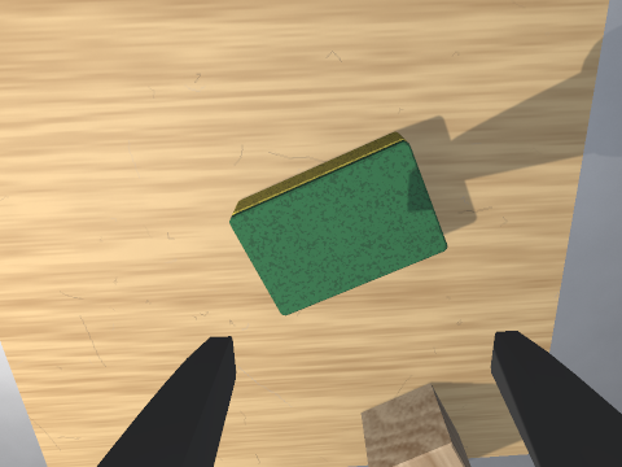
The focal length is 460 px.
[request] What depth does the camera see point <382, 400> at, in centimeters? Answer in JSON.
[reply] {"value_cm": 31.3}
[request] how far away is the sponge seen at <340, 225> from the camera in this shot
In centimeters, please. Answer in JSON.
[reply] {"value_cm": 23.2}
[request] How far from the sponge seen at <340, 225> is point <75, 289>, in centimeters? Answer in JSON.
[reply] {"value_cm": 16.5}
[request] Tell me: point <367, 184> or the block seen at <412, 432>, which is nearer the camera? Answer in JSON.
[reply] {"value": "point <367, 184>"}
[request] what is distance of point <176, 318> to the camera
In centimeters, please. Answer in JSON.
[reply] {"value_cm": 28.8}
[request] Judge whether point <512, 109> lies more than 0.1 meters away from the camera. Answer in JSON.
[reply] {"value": true}
